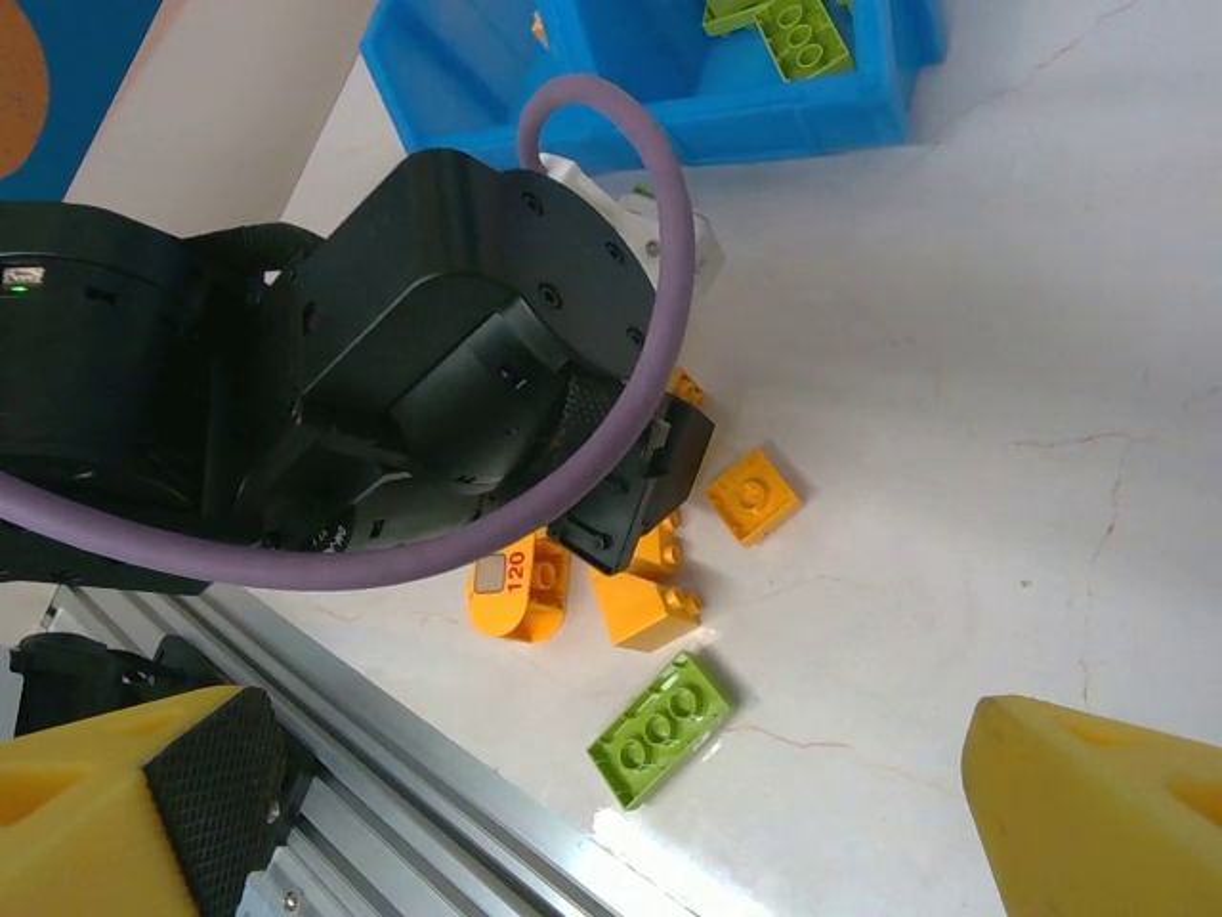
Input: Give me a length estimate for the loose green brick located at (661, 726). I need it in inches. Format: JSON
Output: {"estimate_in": 2.6}
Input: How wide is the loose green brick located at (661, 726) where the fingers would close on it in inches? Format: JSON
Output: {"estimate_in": 1.4}
